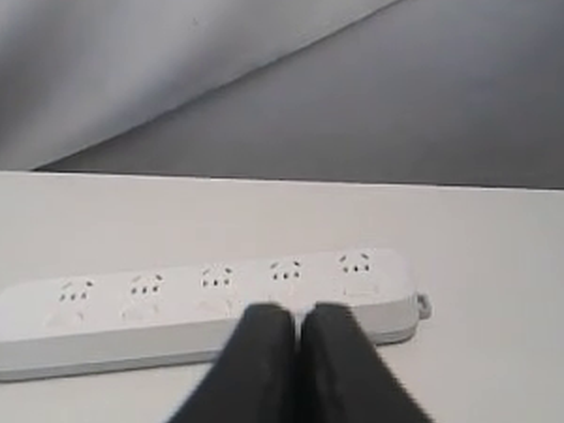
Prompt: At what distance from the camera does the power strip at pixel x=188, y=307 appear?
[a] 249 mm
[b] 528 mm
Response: [b] 528 mm

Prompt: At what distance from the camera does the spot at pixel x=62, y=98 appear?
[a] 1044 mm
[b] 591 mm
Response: [a] 1044 mm

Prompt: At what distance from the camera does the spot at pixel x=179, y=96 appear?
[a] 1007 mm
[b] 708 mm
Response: [a] 1007 mm

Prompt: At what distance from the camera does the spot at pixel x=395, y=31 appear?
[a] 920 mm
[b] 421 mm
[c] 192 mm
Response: [a] 920 mm

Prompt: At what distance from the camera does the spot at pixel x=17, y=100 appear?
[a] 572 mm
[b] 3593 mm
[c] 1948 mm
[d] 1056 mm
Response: [d] 1056 mm

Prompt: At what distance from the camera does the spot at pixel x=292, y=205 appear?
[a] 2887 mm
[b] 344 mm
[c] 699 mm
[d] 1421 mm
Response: [c] 699 mm

